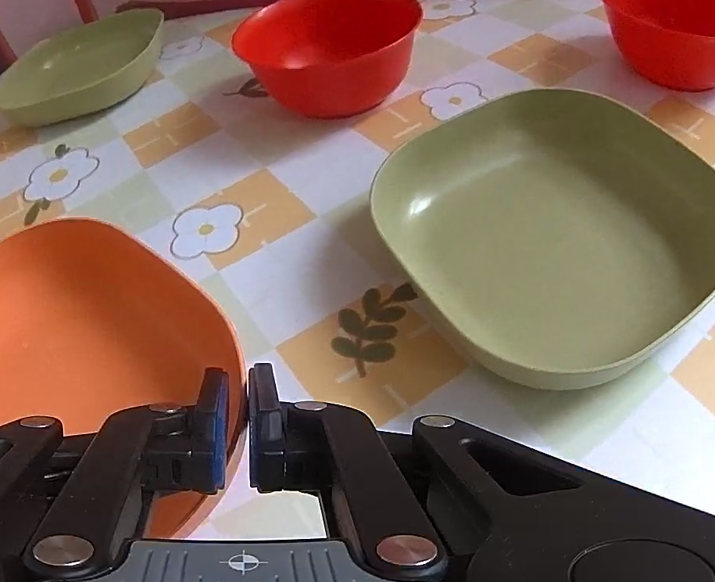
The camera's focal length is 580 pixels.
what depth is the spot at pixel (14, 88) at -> 42.0 cm
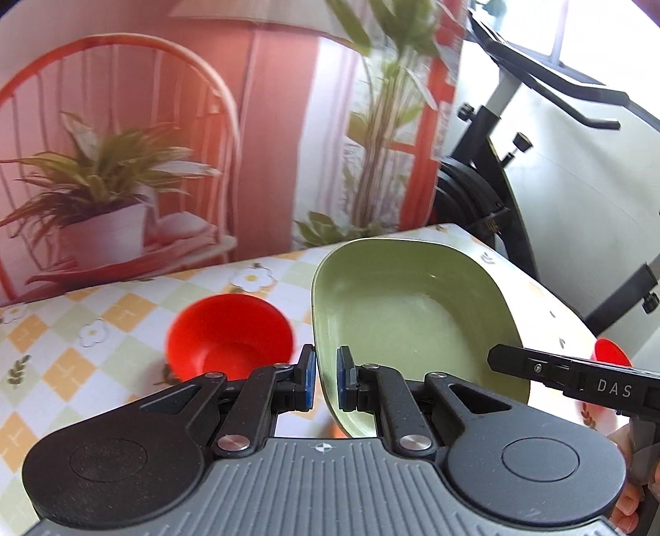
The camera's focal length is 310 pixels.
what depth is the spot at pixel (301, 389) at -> 10.2 cm
